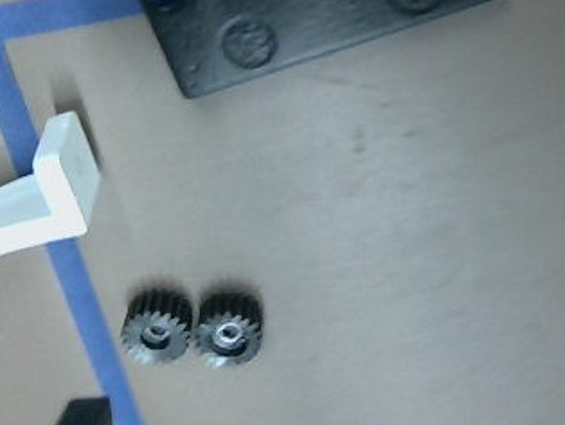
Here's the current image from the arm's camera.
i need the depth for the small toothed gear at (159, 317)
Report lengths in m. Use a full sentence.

The z-distance from the camera to the small toothed gear at (159, 317) is 0.254 m.

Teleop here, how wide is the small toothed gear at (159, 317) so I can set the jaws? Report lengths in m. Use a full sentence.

Side to side, the width of the small toothed gear at (159, 317) is about 0.021 m.

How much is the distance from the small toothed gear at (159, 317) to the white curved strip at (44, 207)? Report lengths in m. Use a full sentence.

The segment joining the small toothed gear at (159, 317) and the white curved strip at (44, 207) has a length of 0.053 m.

